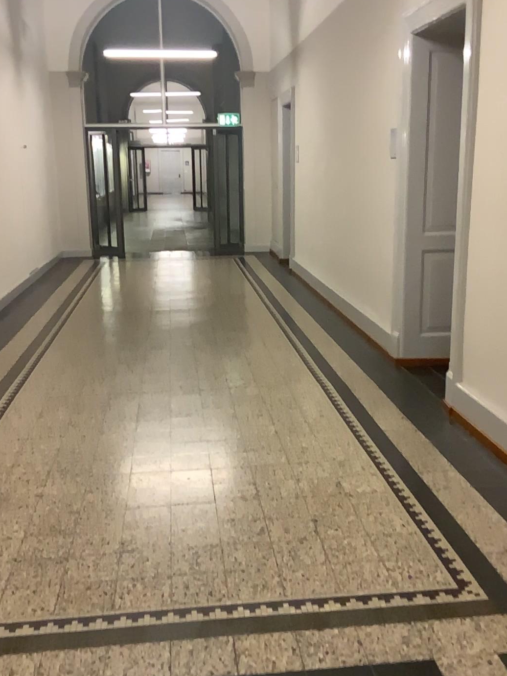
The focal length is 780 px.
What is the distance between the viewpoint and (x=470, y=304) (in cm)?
442

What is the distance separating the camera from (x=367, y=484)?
3659 mm

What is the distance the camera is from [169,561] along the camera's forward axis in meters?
3.00

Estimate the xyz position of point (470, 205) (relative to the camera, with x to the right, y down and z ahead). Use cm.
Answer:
(122, -75, 437)

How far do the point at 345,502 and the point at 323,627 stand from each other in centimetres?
95

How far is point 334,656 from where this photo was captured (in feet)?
7.94

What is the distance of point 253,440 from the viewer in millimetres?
4251

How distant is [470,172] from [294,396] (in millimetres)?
1732

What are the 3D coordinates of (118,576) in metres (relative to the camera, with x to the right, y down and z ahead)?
(-0.50, 0.87, 2.89)

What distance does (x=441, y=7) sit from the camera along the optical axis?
4770mm

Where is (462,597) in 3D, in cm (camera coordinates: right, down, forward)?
(72, 90, 272)

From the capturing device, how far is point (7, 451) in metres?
4.12

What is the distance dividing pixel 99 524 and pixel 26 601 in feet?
1.97

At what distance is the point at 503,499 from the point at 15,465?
234 centimetres

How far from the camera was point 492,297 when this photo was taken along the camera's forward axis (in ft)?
13.6

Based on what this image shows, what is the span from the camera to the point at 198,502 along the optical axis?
3.50 metres
